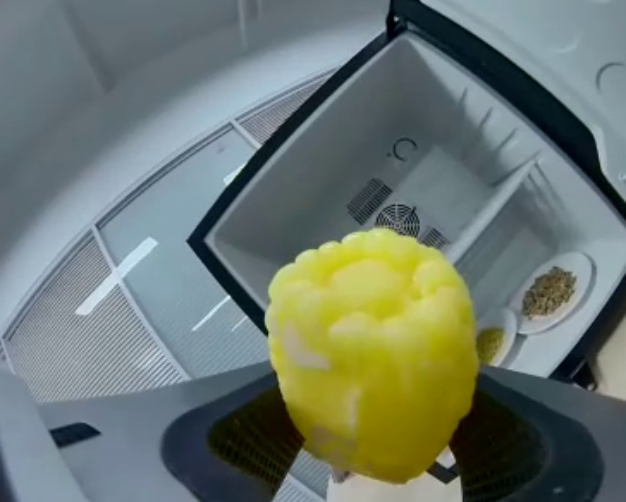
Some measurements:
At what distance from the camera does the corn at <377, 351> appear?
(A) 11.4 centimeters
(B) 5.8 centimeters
B
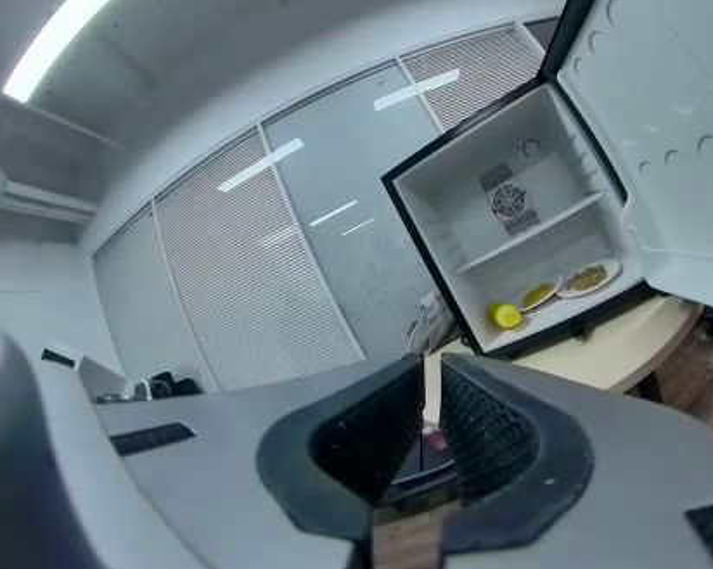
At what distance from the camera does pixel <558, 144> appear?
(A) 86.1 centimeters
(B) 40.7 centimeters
B
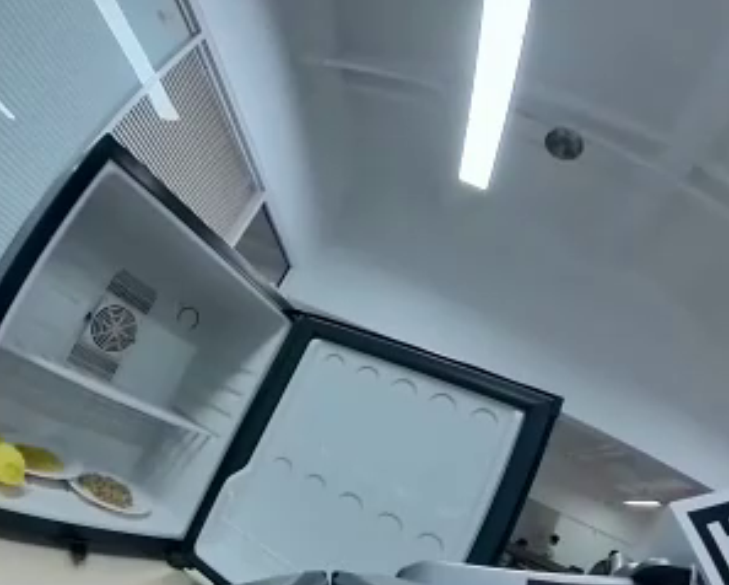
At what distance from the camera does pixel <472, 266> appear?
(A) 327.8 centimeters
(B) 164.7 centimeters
A
